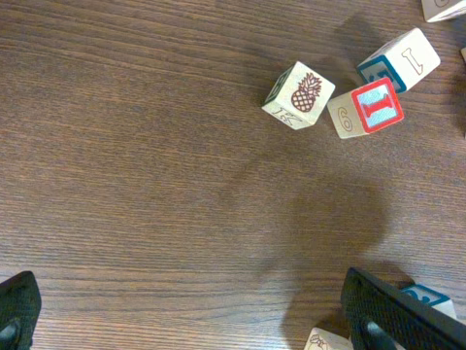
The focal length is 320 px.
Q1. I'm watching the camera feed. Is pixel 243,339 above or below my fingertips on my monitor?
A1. Below

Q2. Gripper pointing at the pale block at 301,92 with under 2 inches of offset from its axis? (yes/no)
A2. No

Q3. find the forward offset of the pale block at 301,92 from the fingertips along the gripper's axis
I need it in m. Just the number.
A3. 0.132

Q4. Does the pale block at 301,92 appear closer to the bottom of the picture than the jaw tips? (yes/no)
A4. No

